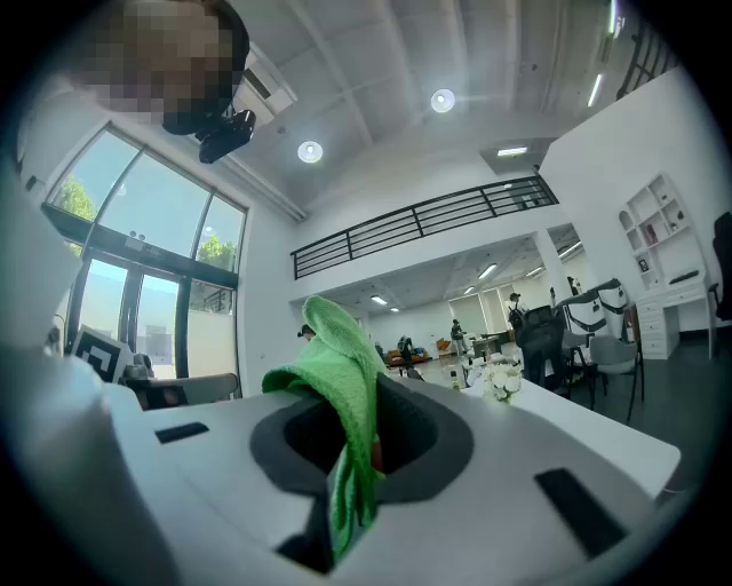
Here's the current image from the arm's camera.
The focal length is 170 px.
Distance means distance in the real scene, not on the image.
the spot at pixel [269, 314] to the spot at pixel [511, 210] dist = 5.24 m
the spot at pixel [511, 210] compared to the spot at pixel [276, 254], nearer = the spot at pixel [511, 210]
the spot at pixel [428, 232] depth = 3.11 m
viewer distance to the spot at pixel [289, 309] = 3.65 m
